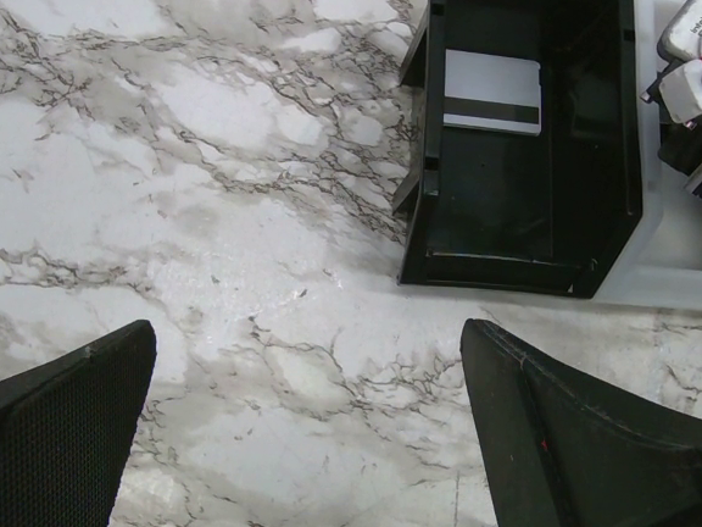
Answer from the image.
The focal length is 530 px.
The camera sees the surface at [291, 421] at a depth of 31.8 centimeters.
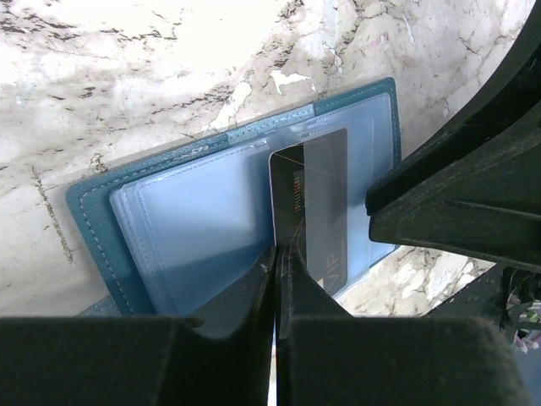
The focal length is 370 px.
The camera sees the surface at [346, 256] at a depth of 19.0 centimeters.
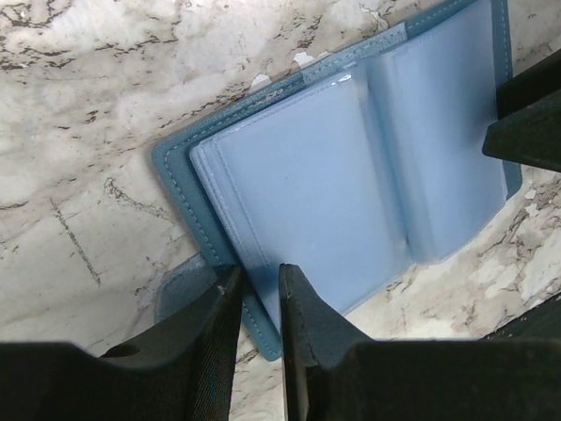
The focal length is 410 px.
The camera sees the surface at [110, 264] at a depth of 13.4 centimeters.
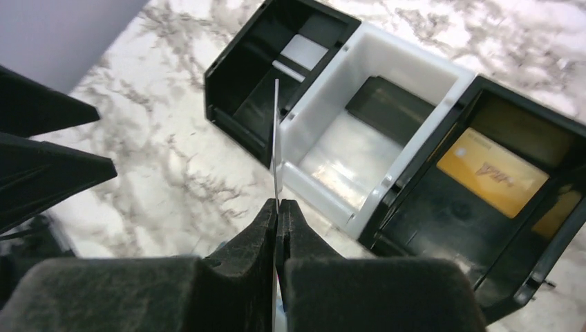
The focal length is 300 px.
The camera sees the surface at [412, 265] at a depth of 3.3 centimeters.
